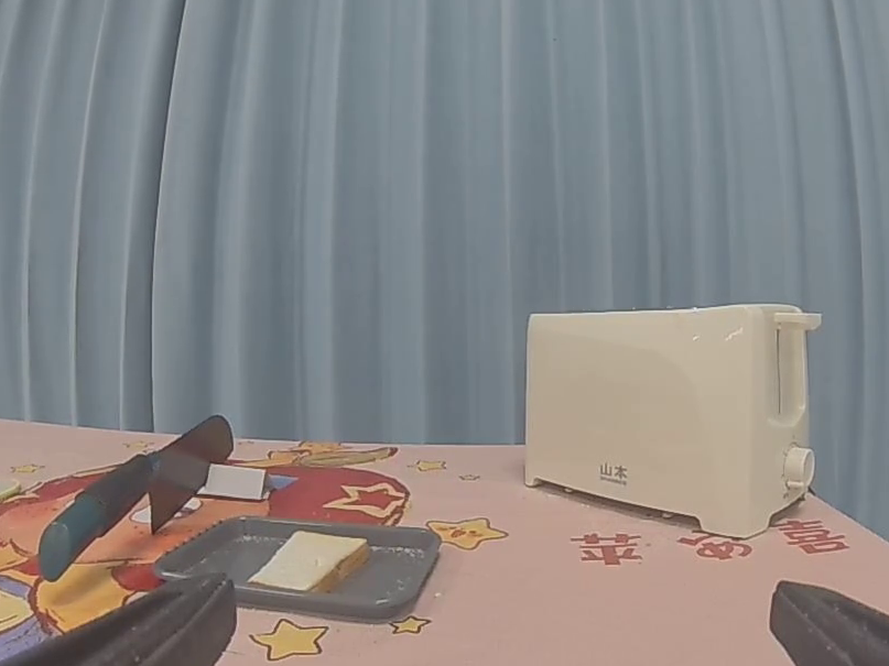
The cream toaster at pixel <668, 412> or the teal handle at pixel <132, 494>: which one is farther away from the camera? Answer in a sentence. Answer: Depth comparison of the cream toaster at pixel <668, 412> and the teal handle at pixel <132, 494>: the farther is the cream toaster.
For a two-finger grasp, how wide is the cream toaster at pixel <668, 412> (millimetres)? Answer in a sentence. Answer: The span of the cream toaster at pixel <668, 412> from edge to edge is 149 mm.
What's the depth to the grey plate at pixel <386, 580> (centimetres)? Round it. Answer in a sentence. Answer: The depth of the grey plate at pixel <386, 580> is 31 cm.
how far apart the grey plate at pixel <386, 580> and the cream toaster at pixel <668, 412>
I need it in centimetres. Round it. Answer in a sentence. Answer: Measured in 3D, the distance from the grey plate at pixel <386, 580> to the cream toaster at pixel <668, 412> is 22 cm.
